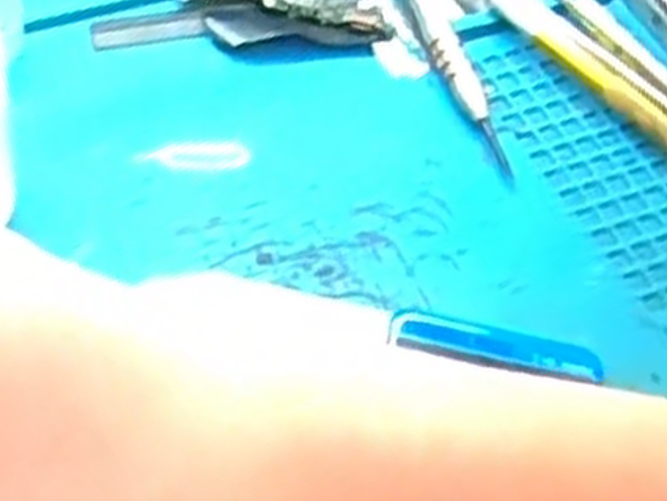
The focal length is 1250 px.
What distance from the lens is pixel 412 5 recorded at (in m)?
0.405

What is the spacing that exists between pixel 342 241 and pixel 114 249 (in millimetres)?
63

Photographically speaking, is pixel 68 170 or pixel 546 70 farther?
pixel 546 70

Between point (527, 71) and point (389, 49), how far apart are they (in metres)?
0.043

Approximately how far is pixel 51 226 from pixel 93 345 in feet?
0.569

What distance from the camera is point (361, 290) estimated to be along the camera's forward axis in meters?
0.340

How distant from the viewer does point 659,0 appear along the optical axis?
0.421 metres

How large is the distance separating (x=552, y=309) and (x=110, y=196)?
0.124 meters

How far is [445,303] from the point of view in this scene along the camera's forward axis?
34.0 centimetres

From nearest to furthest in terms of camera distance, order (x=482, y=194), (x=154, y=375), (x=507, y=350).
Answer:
(x=154, y=375), (x=507, y=350), (x=482, y=194)

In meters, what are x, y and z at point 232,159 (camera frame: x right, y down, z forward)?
(-0.029, -0.026, 0.358)

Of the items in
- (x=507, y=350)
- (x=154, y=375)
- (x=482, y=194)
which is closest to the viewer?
(x=154, y=375)

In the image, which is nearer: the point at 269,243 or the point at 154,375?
the point at 154,375

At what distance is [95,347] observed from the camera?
0.165 meters

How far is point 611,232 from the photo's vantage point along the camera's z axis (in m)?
0.367

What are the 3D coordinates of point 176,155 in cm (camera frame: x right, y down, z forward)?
(-4.5, -2.7, 35.6)

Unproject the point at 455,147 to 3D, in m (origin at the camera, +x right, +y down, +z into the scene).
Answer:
(0.035, -0.030, 0.375)

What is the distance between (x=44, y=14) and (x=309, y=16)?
83 mm

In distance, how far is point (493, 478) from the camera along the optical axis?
0.182 meters

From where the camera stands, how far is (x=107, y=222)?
33.8cm

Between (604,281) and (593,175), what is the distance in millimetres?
39

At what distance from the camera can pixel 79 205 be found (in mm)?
338

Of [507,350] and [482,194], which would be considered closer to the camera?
[507,350]
